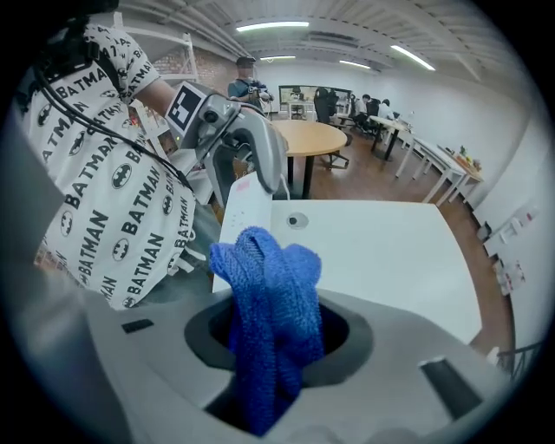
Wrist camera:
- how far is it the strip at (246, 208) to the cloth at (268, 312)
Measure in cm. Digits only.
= 10.2
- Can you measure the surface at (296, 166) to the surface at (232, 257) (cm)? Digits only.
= 220.9
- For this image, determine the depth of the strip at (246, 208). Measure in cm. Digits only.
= 13.8
